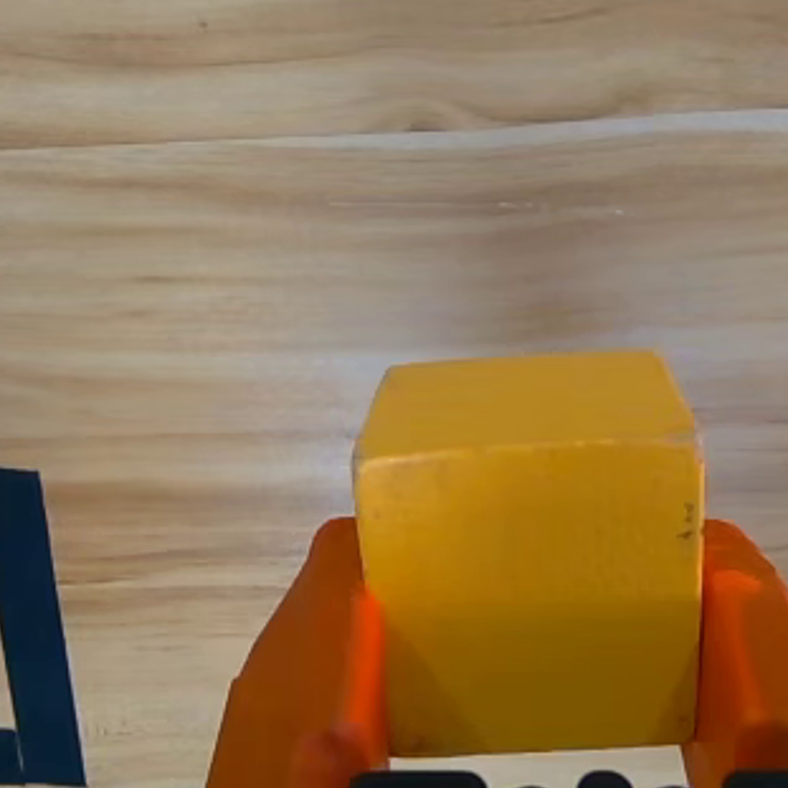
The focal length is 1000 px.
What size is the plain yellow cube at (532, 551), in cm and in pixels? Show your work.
Physical span ≈ 5.3 cm
Opposite edges: (523, 359), (542, 749)
Apparent span = √((542 - 523)² + (749 - 359)²) = 390 px
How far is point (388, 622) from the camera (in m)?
0.124
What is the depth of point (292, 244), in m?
0.265
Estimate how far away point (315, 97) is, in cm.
25.5
